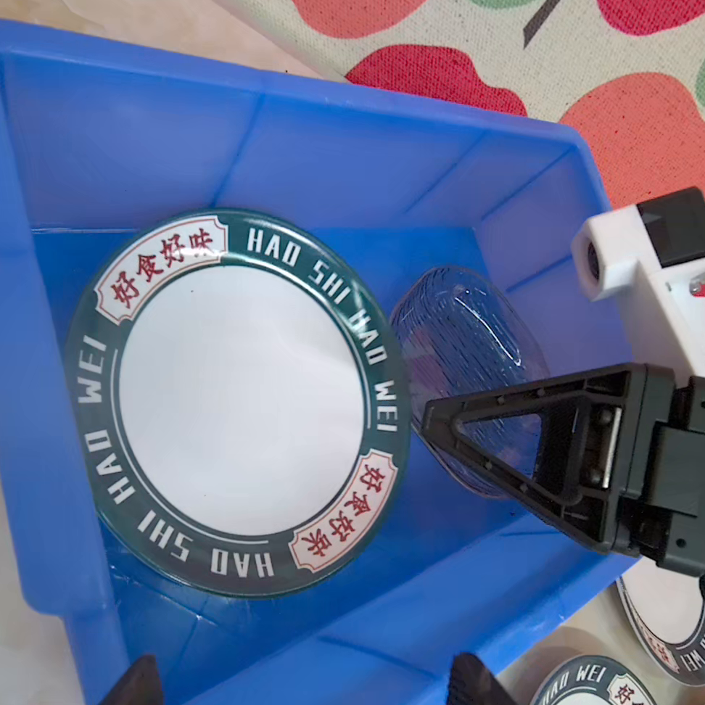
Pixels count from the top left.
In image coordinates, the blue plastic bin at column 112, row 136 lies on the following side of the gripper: left.
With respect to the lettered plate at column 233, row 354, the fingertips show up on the right side of the frame.
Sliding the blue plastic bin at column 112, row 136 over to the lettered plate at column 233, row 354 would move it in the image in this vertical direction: down.
